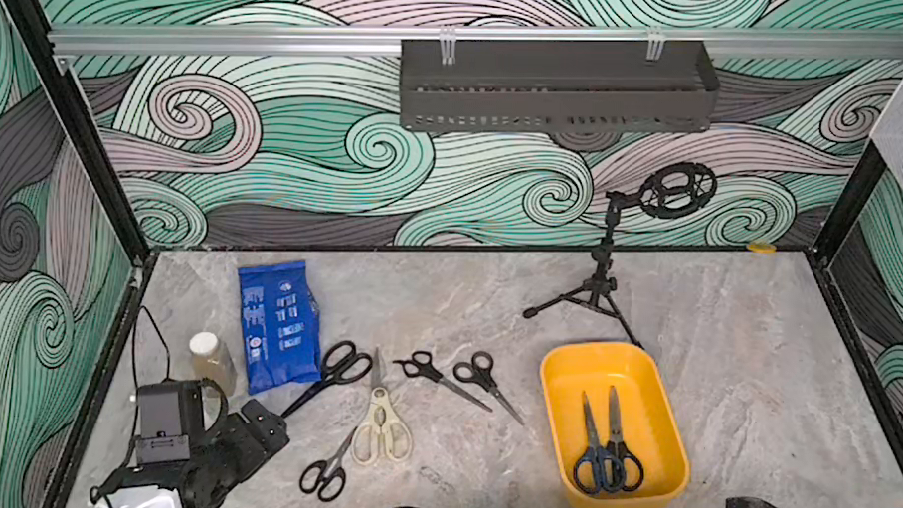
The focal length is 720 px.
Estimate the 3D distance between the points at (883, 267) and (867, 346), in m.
0.130
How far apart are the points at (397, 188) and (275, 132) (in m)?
0.209
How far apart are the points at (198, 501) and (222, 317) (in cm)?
53.1
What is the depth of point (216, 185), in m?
1.171
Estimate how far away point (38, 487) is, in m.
0.984
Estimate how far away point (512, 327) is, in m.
1.136
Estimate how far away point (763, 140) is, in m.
1.119
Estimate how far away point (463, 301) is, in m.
1.168
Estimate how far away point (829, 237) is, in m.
1.227
